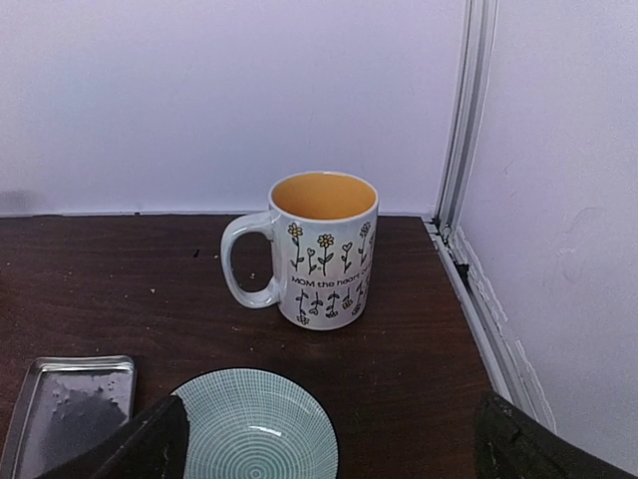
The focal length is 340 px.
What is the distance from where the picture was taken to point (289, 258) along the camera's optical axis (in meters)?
0.254

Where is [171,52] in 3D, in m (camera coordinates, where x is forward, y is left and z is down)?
(0.370, 0.200, -0.244)

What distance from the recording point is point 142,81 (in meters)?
0.387

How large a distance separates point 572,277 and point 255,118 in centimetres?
40.9

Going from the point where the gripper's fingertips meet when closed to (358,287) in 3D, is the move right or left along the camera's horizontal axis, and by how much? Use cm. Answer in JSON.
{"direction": "right", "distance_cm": 2.7}

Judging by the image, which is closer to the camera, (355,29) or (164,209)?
(355,29)

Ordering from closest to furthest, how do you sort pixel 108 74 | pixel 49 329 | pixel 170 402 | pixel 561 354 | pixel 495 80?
pixel 170 402 < pixel 561 354 < pixel 49 329 < pixel 495 80 < pixel 108 74

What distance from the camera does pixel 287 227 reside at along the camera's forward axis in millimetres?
239

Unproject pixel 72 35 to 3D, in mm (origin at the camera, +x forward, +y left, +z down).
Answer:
(334, 365, -293)

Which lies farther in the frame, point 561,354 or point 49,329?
point 49,329

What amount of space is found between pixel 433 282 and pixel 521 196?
0.138 m

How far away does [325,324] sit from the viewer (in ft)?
0.941

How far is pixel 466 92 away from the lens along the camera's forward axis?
0.386m

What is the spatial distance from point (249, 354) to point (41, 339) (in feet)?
0.759

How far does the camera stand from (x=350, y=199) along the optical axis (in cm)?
29.1

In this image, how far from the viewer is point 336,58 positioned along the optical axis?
0.385 m

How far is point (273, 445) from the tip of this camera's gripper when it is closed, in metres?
0.131

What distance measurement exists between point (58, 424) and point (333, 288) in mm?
264

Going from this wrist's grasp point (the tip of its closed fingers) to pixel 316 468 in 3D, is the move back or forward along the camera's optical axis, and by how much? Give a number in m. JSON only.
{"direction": "forward", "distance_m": 0.073}

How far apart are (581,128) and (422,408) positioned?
0.873 feet

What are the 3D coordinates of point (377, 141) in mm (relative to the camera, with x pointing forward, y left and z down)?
(446, -73, -131)

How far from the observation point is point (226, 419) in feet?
0.634

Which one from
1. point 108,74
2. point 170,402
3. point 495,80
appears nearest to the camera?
point 170,402

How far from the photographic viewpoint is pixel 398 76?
0.397 m

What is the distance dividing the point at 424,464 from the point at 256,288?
0.231 m

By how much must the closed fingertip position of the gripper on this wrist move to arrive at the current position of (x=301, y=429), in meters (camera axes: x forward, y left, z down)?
(0.094, 0.015, 0.064)

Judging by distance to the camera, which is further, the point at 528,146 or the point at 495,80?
the point at 495,80
